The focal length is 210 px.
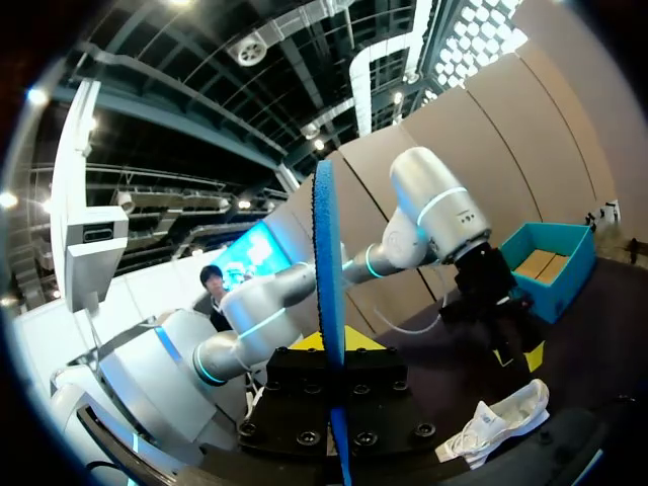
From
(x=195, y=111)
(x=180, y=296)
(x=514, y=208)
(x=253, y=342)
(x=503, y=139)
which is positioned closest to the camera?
(x=253, y=342)

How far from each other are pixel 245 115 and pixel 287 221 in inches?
141.59

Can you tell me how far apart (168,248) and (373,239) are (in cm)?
616.7

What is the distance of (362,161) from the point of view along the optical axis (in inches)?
63.46

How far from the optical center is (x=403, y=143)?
1.708m

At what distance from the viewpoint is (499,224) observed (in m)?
1.595

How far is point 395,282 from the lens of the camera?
5.840 feet

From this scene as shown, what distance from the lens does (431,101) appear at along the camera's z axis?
148.7 centimetres

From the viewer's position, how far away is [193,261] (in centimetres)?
302.3

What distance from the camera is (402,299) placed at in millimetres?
1804

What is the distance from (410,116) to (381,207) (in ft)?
3.201

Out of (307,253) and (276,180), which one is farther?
(276,180)

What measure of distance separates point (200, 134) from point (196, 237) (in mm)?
3397

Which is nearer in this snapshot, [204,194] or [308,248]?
[308,248]

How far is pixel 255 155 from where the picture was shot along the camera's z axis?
4.925m

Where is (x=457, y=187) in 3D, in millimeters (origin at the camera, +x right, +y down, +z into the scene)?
(171, -88, 263)

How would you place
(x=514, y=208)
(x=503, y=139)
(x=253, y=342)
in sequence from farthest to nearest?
(x=514, y=208) > (x=503, y=139) > (x=253, y=342)

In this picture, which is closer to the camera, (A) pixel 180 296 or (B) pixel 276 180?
(A) pixel 180 296

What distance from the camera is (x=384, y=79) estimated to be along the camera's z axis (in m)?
4.469

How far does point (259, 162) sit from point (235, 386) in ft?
18.454

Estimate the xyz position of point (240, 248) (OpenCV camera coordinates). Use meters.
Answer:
(-0.973, -0.007, 1.967)

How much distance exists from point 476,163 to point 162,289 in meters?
4.023

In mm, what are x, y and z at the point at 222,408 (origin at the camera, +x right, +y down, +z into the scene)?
(-279, 384, 348)
